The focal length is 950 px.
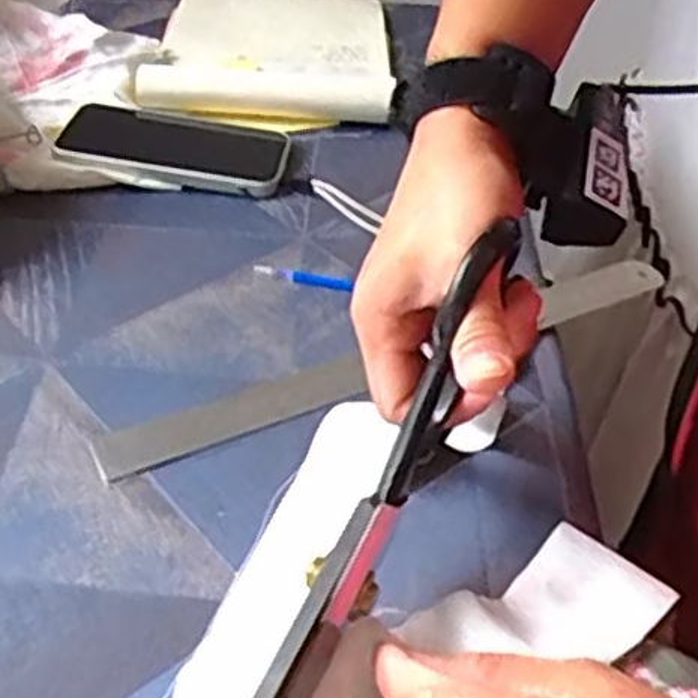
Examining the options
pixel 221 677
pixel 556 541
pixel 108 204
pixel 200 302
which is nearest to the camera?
pixel 221 677

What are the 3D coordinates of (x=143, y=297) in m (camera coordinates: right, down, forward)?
(-0.115, -0.029, 0.525)

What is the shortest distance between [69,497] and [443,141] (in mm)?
218

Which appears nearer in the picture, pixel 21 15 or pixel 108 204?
pixel 108 204

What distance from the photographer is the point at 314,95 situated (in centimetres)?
69.0

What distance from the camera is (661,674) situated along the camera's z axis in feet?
1.22

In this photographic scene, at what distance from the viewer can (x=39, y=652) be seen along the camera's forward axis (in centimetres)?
36.6

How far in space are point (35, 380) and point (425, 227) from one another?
0.22 metres

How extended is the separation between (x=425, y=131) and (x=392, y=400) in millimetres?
109

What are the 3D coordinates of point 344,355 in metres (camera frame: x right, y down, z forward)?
(-0.003, 0.002, 0.488)

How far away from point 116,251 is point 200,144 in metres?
0.13

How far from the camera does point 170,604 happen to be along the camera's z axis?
38.2 cm

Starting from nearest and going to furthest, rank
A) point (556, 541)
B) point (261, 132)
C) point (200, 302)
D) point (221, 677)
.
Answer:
point (221, 677) < point (556, 541) < point (200, 302) < point (261, 132)

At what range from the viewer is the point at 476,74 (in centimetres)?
37.0

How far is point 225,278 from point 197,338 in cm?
5.3

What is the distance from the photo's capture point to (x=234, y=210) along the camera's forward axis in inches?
23.23

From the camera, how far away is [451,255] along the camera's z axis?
1.146ft

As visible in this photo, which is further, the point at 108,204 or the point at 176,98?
the point at 176,98

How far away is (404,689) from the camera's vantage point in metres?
0.32

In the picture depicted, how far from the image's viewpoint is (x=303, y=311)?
515 mm

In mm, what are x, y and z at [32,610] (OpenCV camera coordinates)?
(-123, 100, 376)

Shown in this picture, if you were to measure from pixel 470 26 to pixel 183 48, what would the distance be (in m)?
0.43

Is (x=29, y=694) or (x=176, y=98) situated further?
(x=176, y=98)
